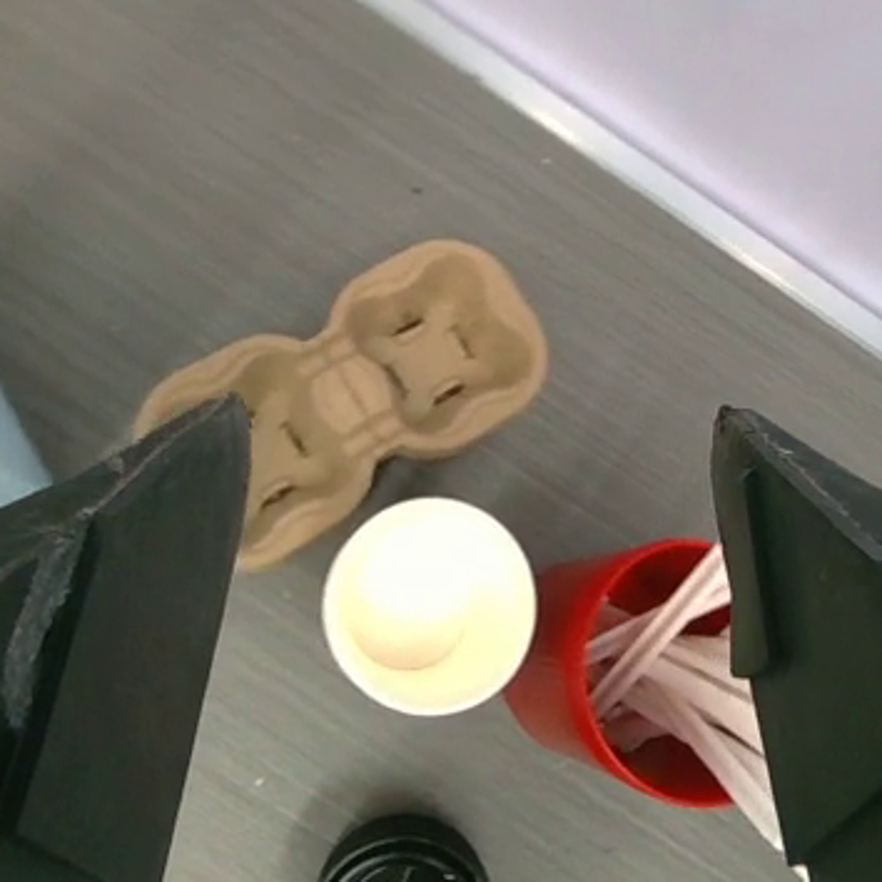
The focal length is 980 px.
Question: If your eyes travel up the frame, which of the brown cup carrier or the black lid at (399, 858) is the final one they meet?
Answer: the brown cup carrier

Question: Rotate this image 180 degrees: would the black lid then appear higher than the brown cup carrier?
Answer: yes

